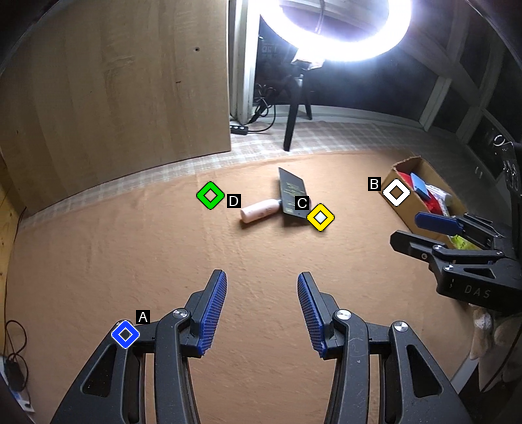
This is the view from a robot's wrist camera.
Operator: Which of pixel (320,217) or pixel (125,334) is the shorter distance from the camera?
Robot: pixel (125,334)
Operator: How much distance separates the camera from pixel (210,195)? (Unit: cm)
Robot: 30.8 cm
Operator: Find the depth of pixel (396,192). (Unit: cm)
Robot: 30.5 cm
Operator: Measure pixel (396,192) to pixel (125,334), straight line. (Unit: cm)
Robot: 40.2 cm
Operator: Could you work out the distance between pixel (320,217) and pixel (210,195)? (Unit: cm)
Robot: 17.2 cm
